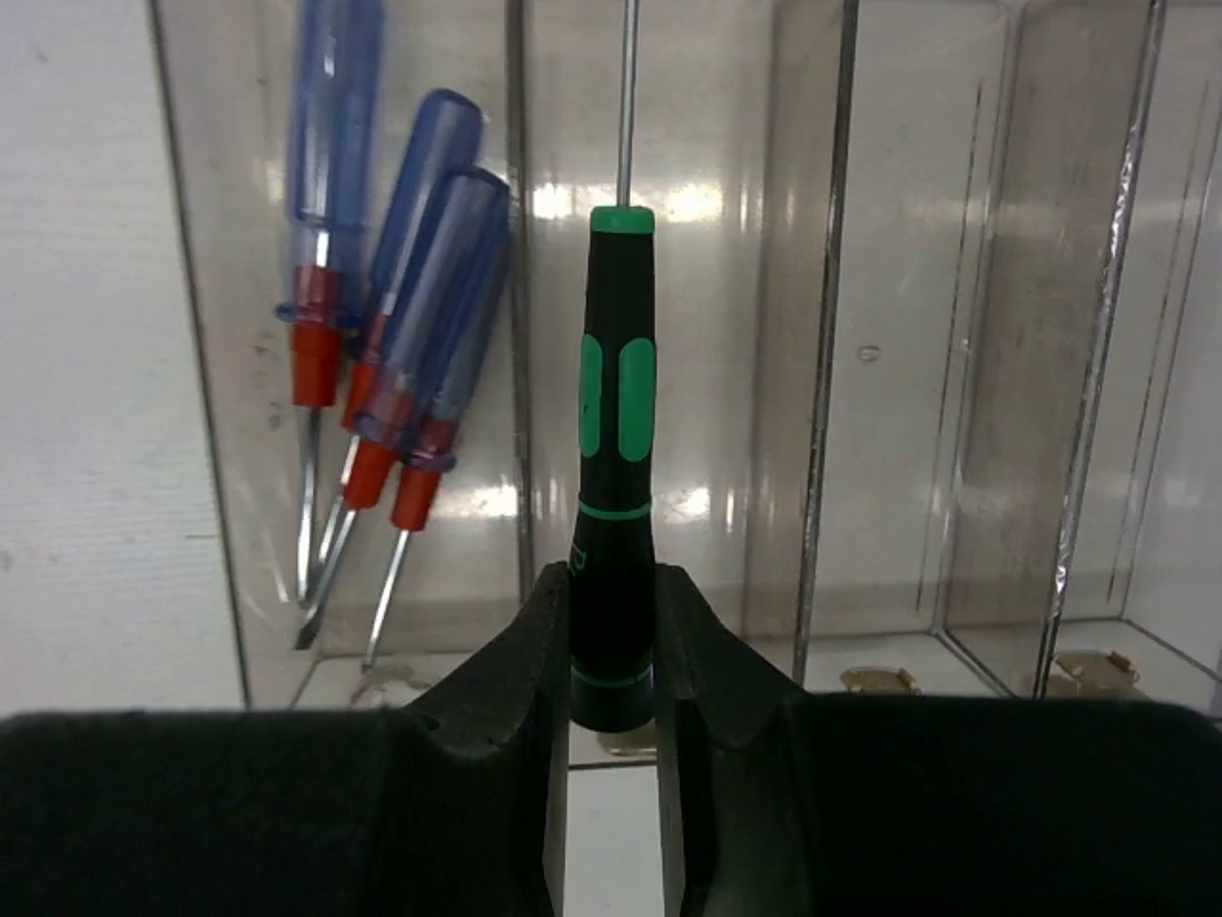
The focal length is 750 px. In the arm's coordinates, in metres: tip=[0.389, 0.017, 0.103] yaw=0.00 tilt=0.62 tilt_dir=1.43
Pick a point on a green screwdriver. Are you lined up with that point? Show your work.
Green screwdriver: pixel (613, 539)
Spot straight below the gripper: (610, 581)
Gap right in the picture ≈ -0.001 m
Gap up in the picture ≈ 0.014 m
Picture right, in the arm's axes = (cos(yaw), sin(yaw)) = (cos(0.00), sin(0.00)) = (1.000, 0.000)
Picture up, in the arm's axes = (-sin(yaw), cos(yaw)) = (0.000, 1.000)
Move = gap right * picture right + gap up * picture up = -0.001 * (1.000, 0.000) + 0.014 * (0.000, 1.000) = (-0.001, 0.014) m
Target = tip + move = (0.389, 0.017) + (-0.001, 0.014) = (0.388, 0.031) m
Length of the move = sqrt((-0.001)^2 + 0.014^2) = 0.014 m
Lined up (within 0.02 m)? 0.014 < 0.02, so yes
